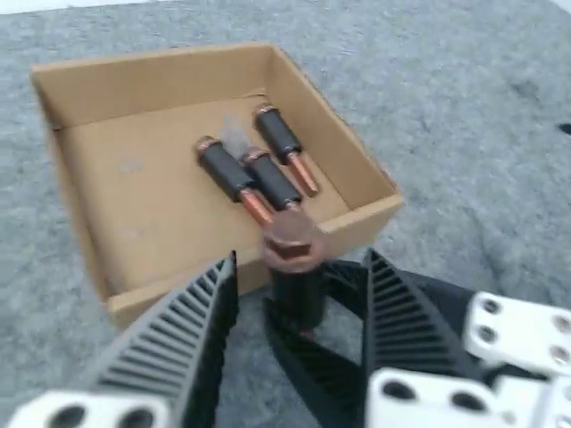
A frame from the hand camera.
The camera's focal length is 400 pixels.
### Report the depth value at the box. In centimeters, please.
Approximately 26.5 cm.

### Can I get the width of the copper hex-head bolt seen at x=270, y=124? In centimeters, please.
Approximately 1.7 cm.

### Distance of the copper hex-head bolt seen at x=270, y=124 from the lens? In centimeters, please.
Approximately 26.4 cm.

